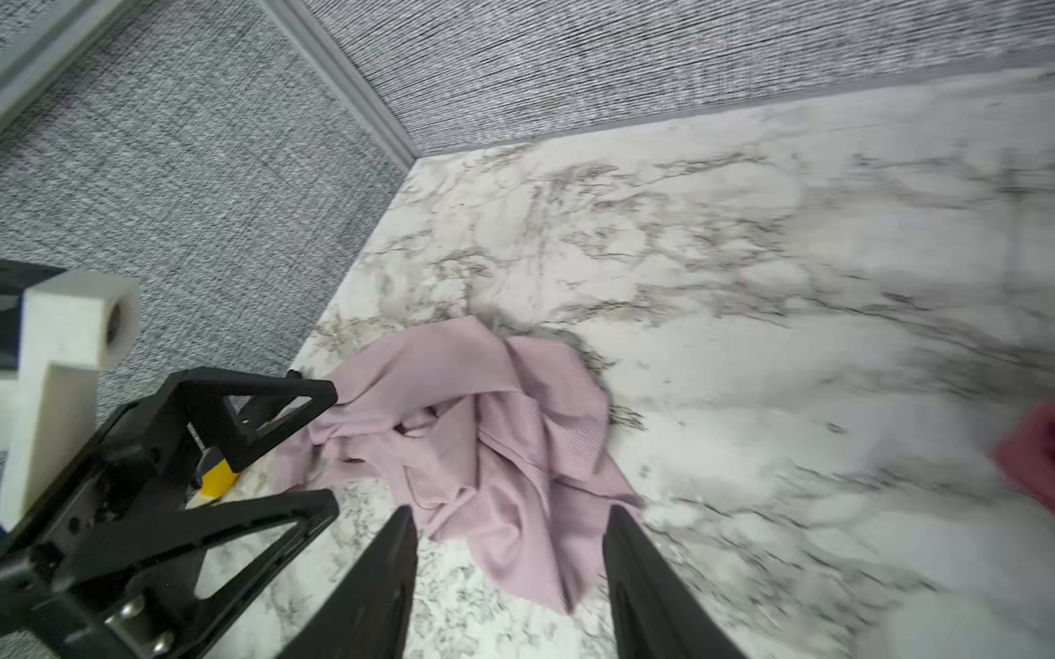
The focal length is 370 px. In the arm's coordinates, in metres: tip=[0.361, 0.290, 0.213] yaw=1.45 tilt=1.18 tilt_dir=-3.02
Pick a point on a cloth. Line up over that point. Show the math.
Cloth: pixel (467, 415)
Where the gripper would land: (669, 576)
Offset right in the picture ≈ -0.126 m
Offset up in the picture ≈ 0.109 m
Picture right, in the arm's axes = (cos(yaw), sin(yaw)) = (cos(1.45), sin(1.45)) = (0.121, 0.993)
Picture up, in the arm's axes = (-sin(yaw), cos(yaw)) = (-0.993, 0.121)
Move = offset right × picture right + offset up × picture up = -0.126 × (0.121, 0.993) + 0.109 × (-0.993, 0.121) = (-0.123, -0.112) m
Goal = tip + move = (0.361, 0.290) + (-0.123, -0.112) = (0.238, 0.178) m
Length of the move = √((-0.123)² + (-0.112)²) = 0.166 m
Lined up before moving (within 0.02 m)? 0.166 ≥ 0.02, so no
